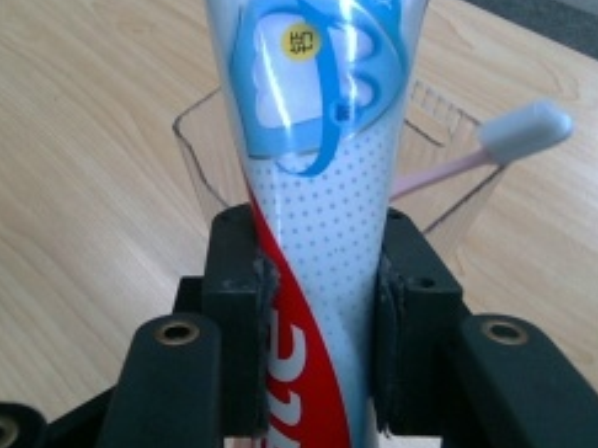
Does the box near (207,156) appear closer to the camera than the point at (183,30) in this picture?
Yep

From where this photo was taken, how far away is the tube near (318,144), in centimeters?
7.8 centimeters

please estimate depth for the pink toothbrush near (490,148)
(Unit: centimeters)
19.6 centimeters

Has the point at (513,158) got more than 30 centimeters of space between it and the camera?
Nope

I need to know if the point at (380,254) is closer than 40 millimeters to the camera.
Nope

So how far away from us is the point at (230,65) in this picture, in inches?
3.1 inches

